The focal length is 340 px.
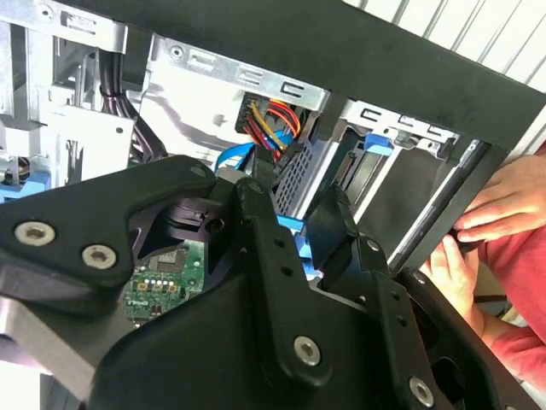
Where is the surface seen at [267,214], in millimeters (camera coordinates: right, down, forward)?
(-1, 3, 104)

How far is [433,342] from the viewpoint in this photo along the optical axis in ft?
0.322

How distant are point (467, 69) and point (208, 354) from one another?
18.4 cm

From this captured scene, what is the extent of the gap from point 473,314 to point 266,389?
2.443ft

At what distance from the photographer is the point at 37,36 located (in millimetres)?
134

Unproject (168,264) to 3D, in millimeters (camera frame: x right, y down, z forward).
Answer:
(-125, 74, 411)

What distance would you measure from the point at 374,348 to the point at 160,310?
42.6 centimetres

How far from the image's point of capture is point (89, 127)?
0.518 feet

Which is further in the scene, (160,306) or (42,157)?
(160,306)

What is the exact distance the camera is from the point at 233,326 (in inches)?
2.72

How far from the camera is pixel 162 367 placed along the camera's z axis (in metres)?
0.056

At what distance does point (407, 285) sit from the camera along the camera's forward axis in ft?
0.373

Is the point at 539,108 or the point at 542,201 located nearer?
the point at 539,108

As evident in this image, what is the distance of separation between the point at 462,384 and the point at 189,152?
0.316m

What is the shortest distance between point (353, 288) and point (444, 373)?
0.105ft

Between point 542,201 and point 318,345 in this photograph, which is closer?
point 318,345

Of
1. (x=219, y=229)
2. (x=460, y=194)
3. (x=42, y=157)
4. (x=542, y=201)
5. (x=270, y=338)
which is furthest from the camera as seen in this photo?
(x=542, y=201)

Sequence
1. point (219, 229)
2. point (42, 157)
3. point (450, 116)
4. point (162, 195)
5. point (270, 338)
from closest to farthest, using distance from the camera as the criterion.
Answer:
point (270, 338)
point (162, 195)
point (219, 229)
point (42, 157)
point (450, 116)

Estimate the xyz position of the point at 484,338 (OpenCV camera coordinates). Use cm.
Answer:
(42.8, 27.2, 67.3)

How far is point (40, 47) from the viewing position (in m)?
0.137

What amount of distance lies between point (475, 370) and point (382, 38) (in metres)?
0.136

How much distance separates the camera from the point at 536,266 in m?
0.602

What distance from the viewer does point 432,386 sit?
6.8 cm
